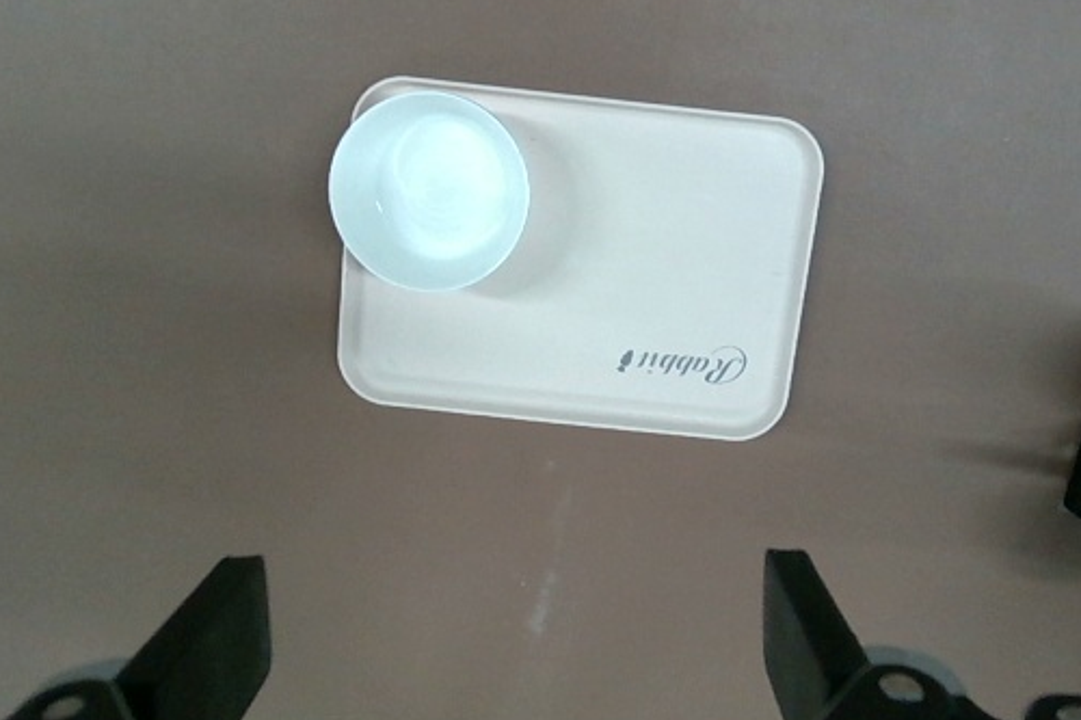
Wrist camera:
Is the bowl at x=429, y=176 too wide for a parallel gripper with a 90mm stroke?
yes
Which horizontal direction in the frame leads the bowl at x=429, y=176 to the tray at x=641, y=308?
right
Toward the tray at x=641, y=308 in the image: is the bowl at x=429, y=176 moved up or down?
down
